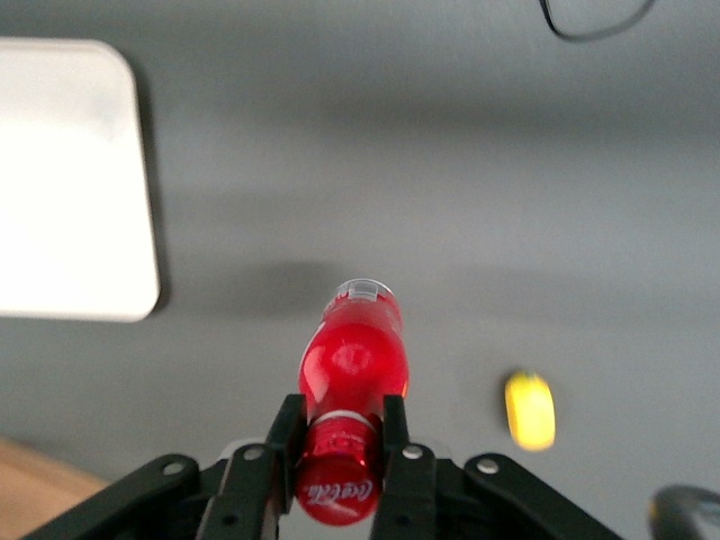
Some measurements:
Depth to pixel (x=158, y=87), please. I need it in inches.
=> 15.6 in
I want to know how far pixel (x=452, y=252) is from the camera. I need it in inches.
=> 17.1 in
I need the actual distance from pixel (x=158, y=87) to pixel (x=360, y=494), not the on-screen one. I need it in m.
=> 0.405 m
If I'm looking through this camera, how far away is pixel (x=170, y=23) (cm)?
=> 37.8 cm
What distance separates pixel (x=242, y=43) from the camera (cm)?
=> 38.2 cm
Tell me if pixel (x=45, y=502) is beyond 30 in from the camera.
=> no
